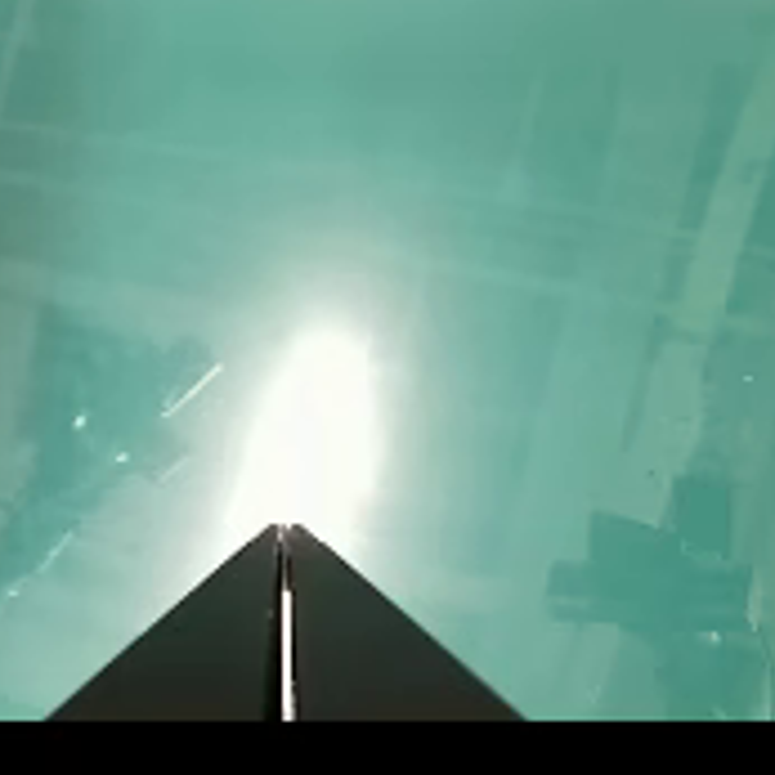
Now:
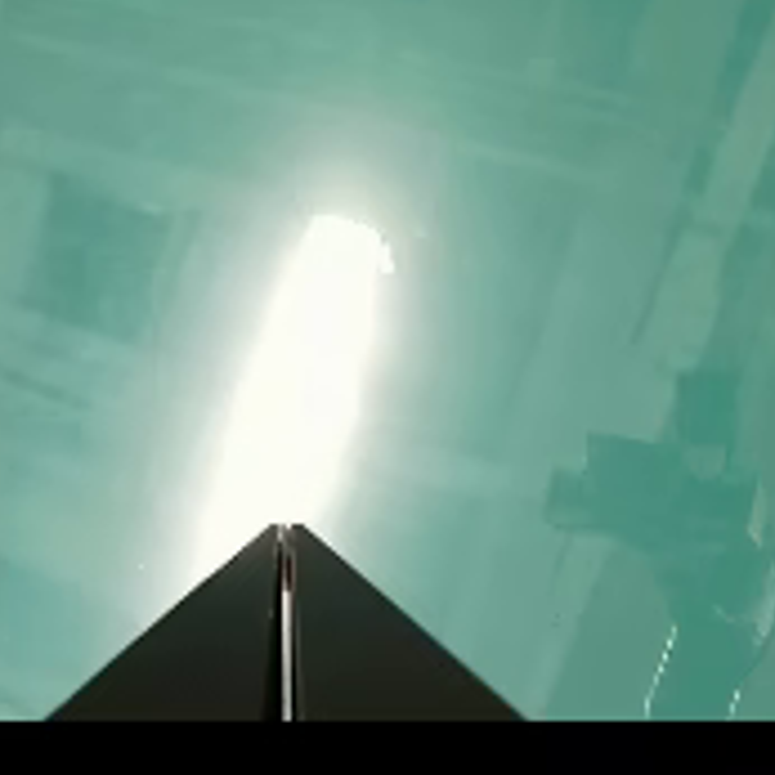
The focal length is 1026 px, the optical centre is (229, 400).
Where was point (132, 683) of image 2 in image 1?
on the gripper
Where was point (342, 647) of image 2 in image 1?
on the gripper
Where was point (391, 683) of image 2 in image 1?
on the gripper
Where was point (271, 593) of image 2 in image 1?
on the gripper
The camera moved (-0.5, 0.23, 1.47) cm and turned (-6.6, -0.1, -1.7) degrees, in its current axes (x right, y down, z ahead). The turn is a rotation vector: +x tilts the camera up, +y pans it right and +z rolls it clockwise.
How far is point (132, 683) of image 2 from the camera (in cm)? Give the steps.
Match in image 1: it moves with the camera, so can't triangulate
Depth by eye ≈ 11.1 cm
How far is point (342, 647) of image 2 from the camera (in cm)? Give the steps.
Match in image 1: it moves with the camera, so can't triangulate
Depth by eye ≈ 12.4 cm
